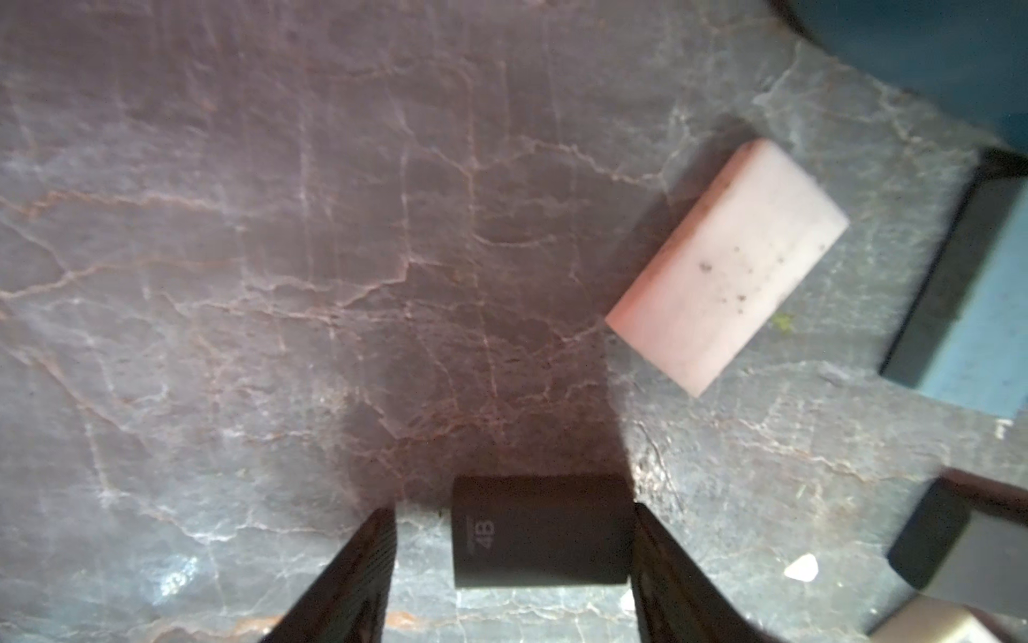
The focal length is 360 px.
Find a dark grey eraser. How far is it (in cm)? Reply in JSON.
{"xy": [547, 530], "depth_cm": 8.6}
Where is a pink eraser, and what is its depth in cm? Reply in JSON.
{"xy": [765, 224], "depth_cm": 7.0}
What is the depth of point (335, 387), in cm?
8.8
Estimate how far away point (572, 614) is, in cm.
10.5
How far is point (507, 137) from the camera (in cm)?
7.5
